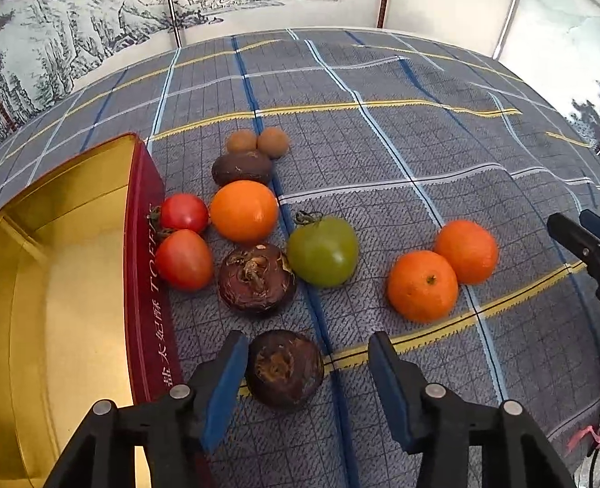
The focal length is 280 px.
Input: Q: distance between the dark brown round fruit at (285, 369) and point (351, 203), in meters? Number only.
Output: 0.118
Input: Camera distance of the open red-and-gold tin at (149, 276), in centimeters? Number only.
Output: 12.9
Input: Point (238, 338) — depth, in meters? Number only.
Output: 0.104
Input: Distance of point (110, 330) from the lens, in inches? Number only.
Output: 5.5
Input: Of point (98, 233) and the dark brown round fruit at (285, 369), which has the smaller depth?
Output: dark brown round fruit at (285, 369)
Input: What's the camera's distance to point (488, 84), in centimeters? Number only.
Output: 34.1
